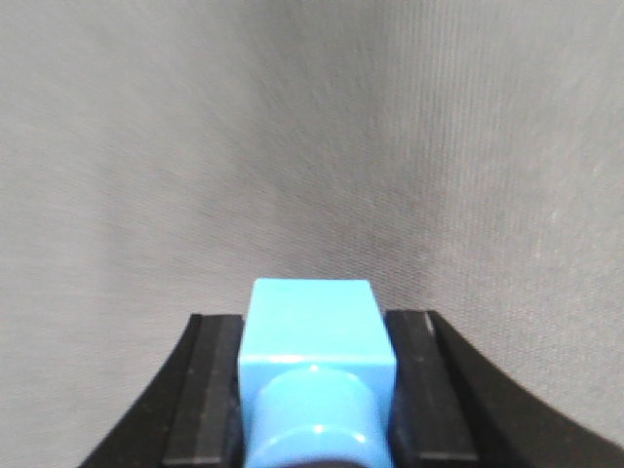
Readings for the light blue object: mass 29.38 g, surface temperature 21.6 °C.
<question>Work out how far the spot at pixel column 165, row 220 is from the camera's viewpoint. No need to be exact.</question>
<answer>That's 20 cm.</answer>
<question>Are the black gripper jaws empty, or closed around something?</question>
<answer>They are closed around a light blue object.</answer>
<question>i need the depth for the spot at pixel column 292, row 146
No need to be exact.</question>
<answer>Roughly 19 cm.</answer>
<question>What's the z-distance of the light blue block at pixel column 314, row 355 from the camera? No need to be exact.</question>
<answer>Somewhere near 9 cm.</answer>
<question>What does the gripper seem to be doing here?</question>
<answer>holding an object</answer>
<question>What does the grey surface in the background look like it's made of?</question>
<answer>woven fabric</answer>
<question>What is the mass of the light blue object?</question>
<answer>29.38 g</answer>
